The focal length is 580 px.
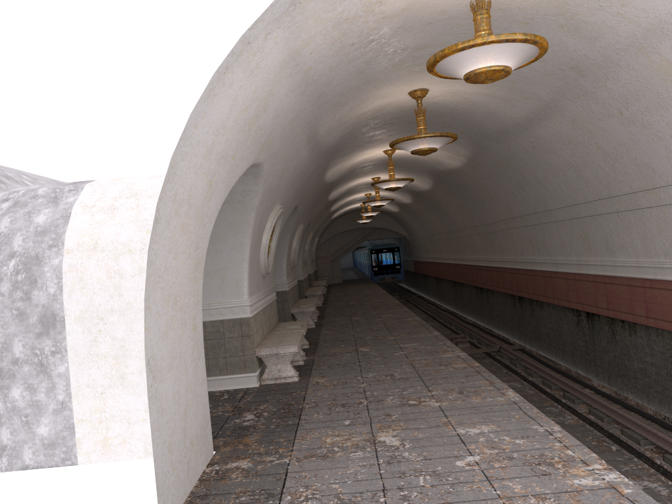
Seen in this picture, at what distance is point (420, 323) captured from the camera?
13014 millimetres

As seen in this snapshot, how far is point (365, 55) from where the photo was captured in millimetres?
6270

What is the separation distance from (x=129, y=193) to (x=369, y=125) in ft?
17.2

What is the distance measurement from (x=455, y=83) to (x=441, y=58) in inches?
146

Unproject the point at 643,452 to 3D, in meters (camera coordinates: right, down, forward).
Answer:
(3.75, 2.45, 7.10)

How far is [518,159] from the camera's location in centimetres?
1081

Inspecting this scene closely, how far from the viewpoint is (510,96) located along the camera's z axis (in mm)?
8368

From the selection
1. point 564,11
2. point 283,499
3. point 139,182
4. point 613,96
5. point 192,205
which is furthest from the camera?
point 613,96

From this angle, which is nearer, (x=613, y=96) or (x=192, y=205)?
(x=192, y=205)

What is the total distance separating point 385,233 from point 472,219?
1804 centimetres

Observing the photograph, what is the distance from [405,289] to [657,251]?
30181mm

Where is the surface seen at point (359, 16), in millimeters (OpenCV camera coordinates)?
(210, -2069, 5105)

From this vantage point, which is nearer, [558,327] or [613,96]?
[613,96]

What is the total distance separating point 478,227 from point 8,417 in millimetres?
13733

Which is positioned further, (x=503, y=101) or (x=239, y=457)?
(x=503, y=101)

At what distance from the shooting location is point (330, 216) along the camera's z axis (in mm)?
26012

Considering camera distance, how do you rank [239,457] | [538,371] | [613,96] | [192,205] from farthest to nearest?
[538,371] → [613,96] → [239,457] → [192,205]

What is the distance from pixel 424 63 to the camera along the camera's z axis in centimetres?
731

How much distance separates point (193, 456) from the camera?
4701 millimetres

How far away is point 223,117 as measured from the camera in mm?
4450

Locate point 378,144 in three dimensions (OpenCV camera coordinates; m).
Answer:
(0.92, -2.30, 12.40)

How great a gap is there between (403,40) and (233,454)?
15.0 feet

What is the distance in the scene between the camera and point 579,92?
23.7 ft
